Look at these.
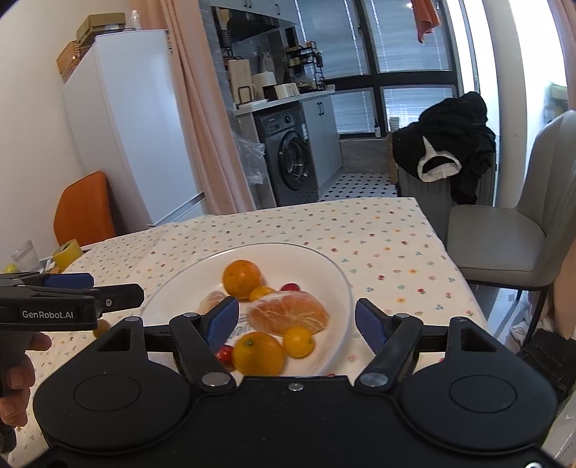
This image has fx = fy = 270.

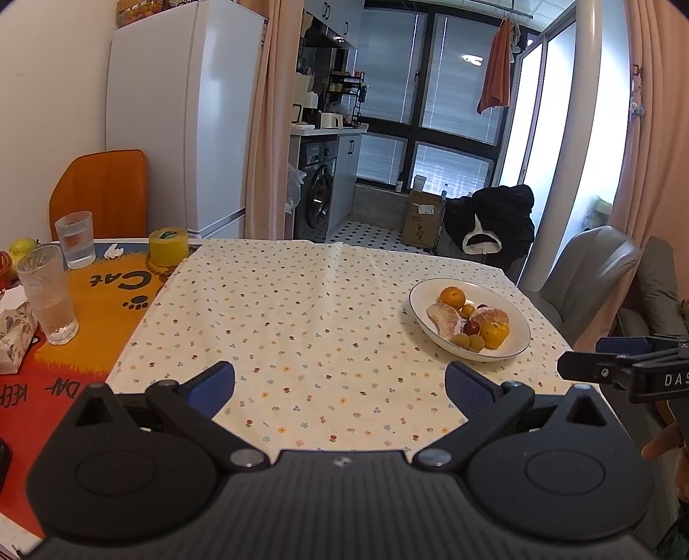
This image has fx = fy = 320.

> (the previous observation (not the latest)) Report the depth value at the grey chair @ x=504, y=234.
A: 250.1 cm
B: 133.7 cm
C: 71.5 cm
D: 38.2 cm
C: 71.5 cm
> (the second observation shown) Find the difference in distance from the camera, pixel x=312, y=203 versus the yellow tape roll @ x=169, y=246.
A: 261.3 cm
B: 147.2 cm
B: 147.2 cm
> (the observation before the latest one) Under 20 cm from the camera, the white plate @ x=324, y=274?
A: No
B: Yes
A: No
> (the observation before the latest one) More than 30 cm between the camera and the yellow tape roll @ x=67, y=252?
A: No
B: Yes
B: Yes
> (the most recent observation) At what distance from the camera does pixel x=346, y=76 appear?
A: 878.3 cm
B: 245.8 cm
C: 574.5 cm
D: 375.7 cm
B: 245.8 cm
